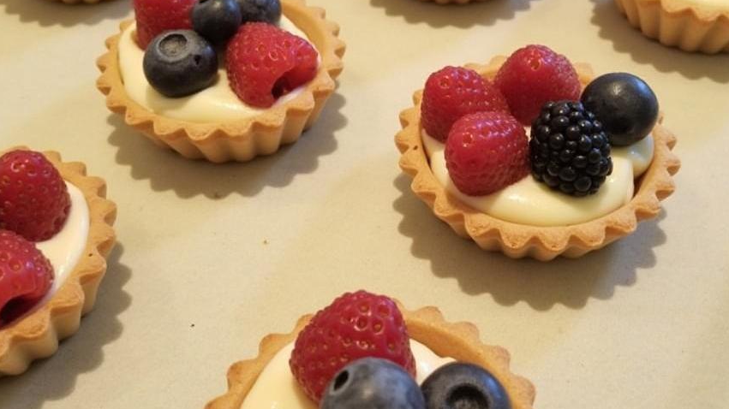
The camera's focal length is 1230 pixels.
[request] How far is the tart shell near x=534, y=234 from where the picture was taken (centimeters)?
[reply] I'd say 25.9 cm.
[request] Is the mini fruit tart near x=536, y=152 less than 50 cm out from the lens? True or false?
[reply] true
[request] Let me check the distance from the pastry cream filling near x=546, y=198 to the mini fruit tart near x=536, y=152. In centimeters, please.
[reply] Looks like 1.1 cm.
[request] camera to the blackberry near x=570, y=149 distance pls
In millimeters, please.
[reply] Approximately 252 mm.
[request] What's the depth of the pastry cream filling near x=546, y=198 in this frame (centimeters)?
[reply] Roughly 26.2 cm from the viewpoint.
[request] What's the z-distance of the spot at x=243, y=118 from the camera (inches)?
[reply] Approximately 11.2 in.
